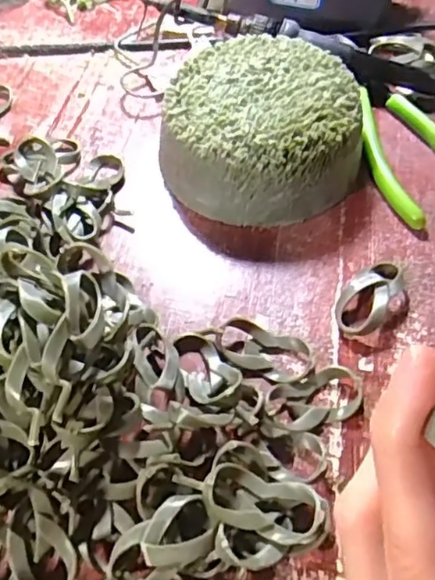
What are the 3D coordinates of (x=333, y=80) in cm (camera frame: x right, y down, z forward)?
(6.0, -10.9, 31.0)

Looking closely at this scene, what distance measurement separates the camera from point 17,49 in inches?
15.56

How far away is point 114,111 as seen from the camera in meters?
0.37

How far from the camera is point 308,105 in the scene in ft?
0.99

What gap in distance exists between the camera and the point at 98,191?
316 mm

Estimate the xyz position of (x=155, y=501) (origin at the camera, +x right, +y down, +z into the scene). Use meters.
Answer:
(-0.024, 0.079, 0.232)

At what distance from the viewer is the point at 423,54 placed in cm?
37.9

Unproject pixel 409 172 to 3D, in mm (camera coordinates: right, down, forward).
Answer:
(107, -66, 338)

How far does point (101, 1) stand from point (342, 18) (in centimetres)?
17.3

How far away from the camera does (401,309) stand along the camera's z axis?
0.952ft

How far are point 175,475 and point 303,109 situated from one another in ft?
0.60

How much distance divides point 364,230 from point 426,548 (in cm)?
21.0

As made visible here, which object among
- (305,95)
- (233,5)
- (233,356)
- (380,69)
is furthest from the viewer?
(233,5)

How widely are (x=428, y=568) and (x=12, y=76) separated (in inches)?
14.50

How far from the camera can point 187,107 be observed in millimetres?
307

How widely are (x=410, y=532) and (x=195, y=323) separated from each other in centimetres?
17.3

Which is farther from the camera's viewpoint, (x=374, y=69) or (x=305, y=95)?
(x=374, y=69)

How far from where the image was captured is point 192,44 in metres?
0.39

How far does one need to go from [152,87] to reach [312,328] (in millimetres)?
190

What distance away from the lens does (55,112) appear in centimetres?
36.7

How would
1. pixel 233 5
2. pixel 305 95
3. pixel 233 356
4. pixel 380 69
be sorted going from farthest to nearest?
pixel 233 5, pixel 380 69, pixel 305 95, pixel 233 356

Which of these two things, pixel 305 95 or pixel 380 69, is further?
pixel 380 69
